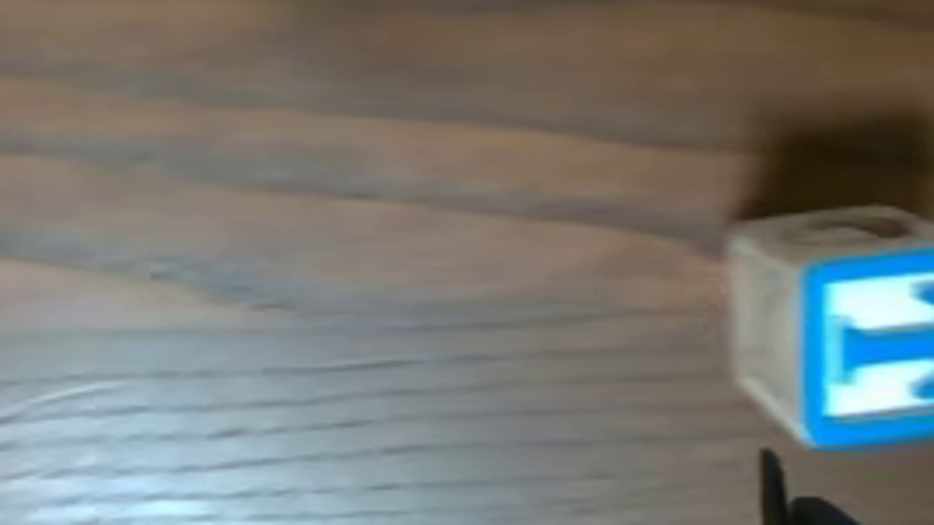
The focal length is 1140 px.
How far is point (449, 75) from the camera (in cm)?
18.9
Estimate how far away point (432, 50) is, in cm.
18.8
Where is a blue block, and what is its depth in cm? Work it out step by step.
Location: (900, 306)
Edges: (896, 255), (903, 440)
Span in pixels = sqrt((903 - 896)^2 + (440 - 255)^2) = 185 px
Real span: about 2.9 cm
Distance = focal length * real span / span in pixels = 1140 * 2.9 / 185 = 17.9 cm
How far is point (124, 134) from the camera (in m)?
0.186
